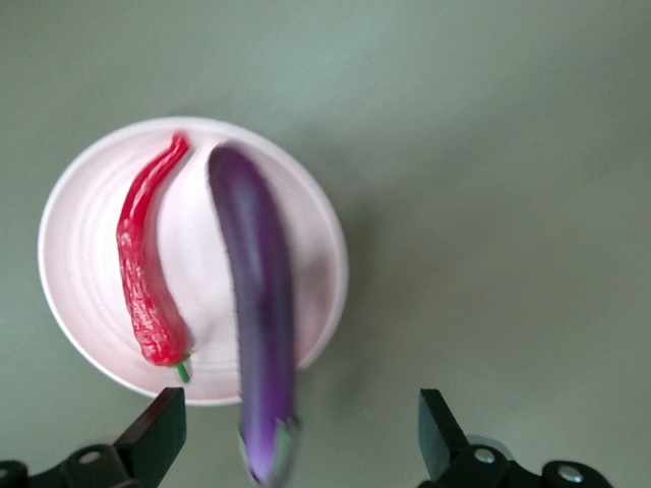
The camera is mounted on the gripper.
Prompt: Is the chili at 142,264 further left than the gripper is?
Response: Yep

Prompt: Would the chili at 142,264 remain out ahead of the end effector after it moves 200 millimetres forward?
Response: Nope

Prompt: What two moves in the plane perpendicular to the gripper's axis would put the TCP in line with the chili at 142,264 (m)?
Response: Left 0.112 metres, up 0.043 metres

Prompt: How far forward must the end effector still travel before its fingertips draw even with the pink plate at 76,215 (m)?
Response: Approx. 0.103 metres

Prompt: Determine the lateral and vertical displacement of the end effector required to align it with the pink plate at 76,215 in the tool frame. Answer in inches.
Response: Left 6.2 inches, up 3.0 inches

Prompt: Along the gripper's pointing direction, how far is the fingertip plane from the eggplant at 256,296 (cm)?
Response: Approx. 7.8 centimetres

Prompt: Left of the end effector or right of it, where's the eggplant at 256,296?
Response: Left

